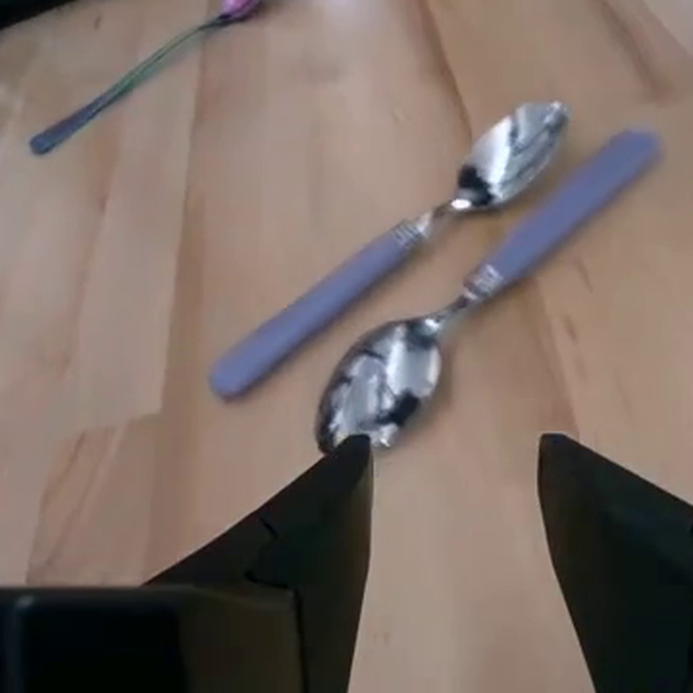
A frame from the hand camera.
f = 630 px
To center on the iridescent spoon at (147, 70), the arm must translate left.
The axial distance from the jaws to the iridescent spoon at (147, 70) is 13.0 inches.
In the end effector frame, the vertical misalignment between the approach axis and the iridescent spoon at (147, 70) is 3.3 inches up.
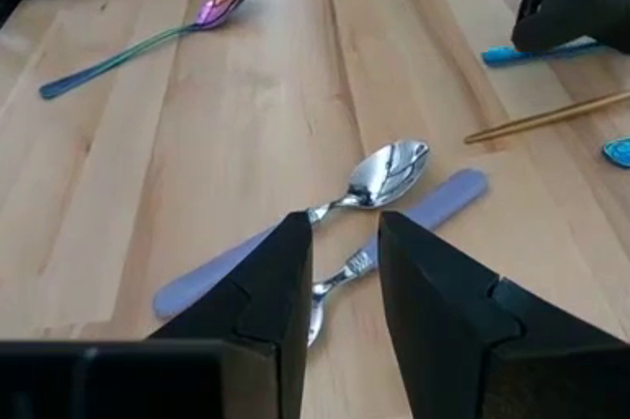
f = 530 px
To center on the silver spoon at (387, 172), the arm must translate right.
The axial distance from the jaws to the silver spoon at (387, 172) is 6.7 inches.
